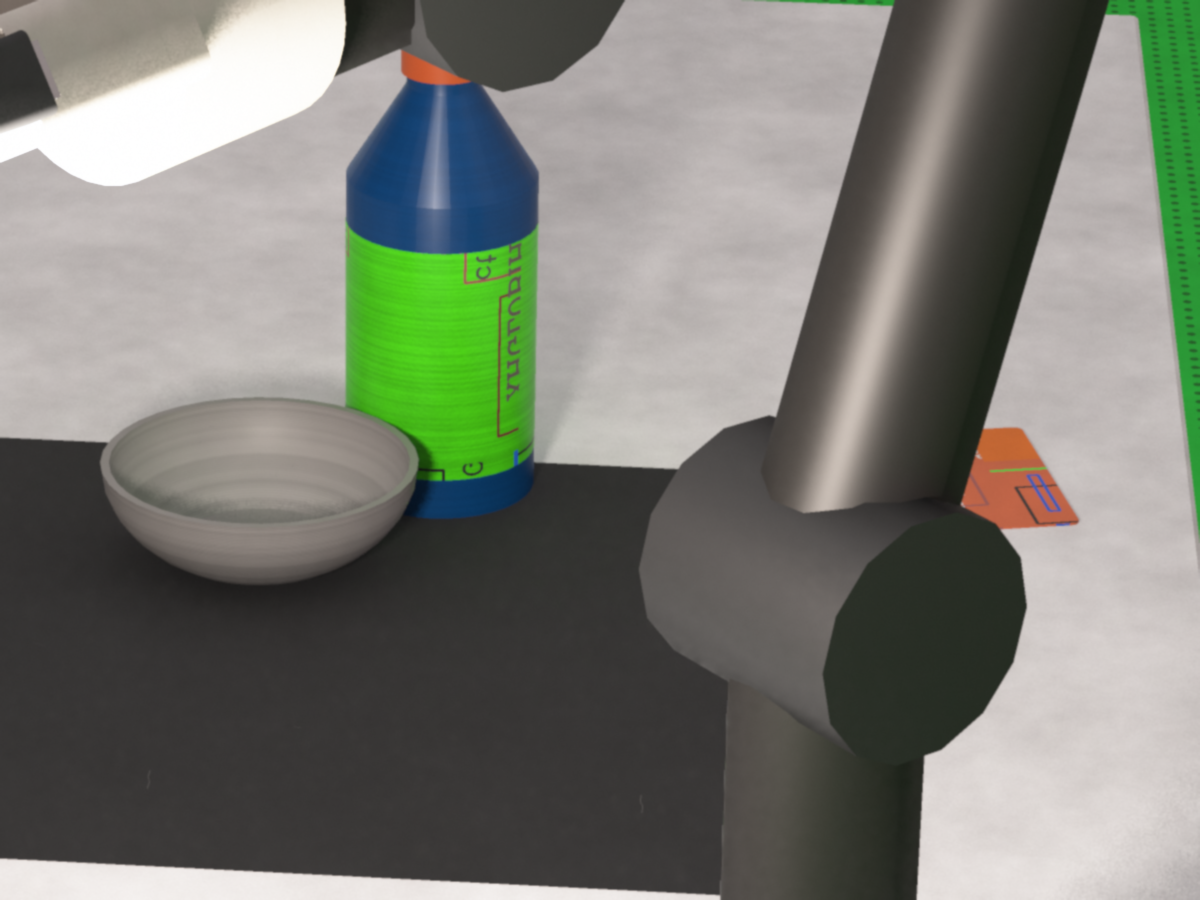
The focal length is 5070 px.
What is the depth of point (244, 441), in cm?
181.6
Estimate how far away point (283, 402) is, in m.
1.815
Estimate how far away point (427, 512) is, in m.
1.812
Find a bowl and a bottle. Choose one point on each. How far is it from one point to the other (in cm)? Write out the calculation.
Bowl: pixel (259, 486), depth ~ 181.2 cm
Bottle: pixel (445, 291), depth ~ 177.7 cm
Gap in the image plane ~ 9.6 cm
Depth gap = 181.2 - 177.7 = 3.5 cm
Total distance = sqrt(gap in the image plane**2 + depth gap**2) = sqrt(9.6**2 + 3.5**2) = 10.2 cm
